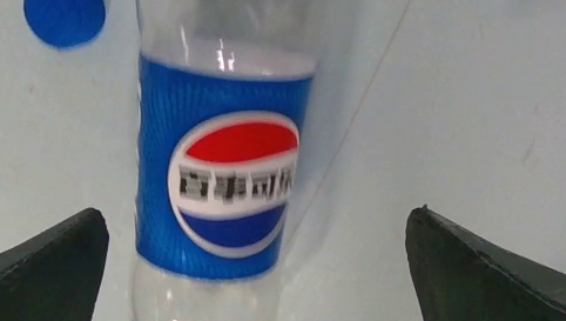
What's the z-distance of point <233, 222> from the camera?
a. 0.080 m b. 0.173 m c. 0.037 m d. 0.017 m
b. 0.173 m
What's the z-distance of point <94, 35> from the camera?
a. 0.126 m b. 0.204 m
b. 0.204 m
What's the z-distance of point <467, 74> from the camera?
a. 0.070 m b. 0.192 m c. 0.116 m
b. 0.192 m
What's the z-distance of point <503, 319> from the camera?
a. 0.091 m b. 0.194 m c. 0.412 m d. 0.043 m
a. 0.091 m
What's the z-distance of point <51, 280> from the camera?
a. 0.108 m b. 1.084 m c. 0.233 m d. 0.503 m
a. 0.108 m
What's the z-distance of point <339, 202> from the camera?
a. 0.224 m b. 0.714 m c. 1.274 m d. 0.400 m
a. 0.224 m
